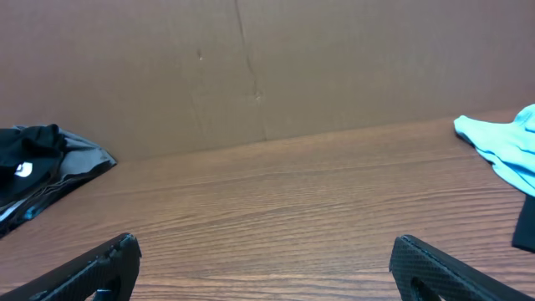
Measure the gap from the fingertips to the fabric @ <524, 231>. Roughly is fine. 13 inches.
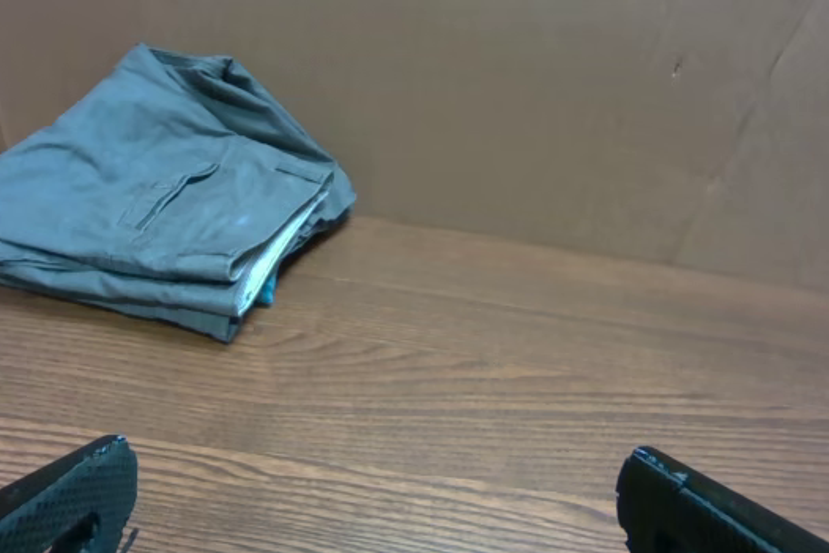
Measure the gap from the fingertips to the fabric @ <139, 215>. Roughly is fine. 15 inches.
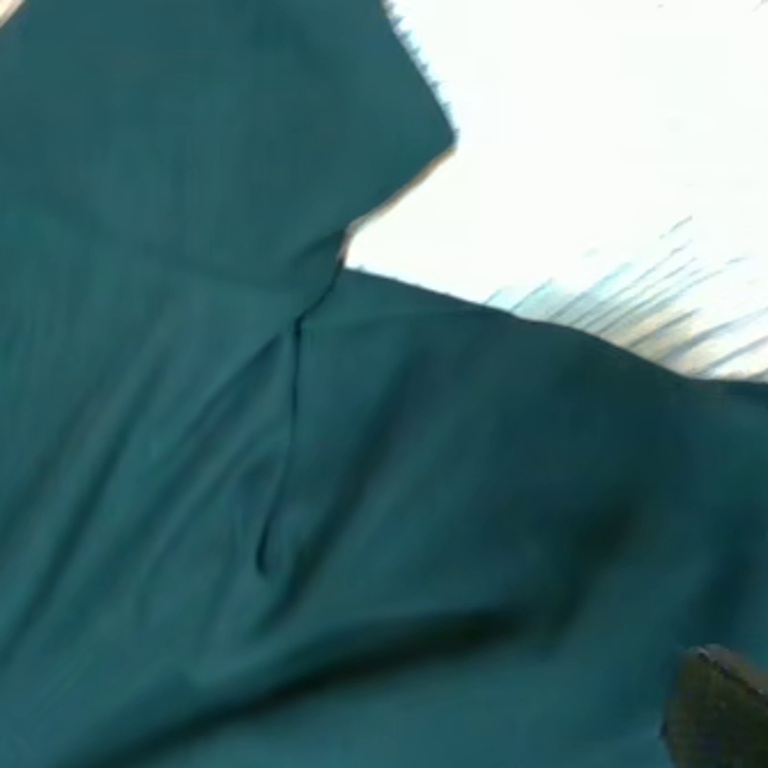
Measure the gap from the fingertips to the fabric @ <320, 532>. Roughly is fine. 7 inches.
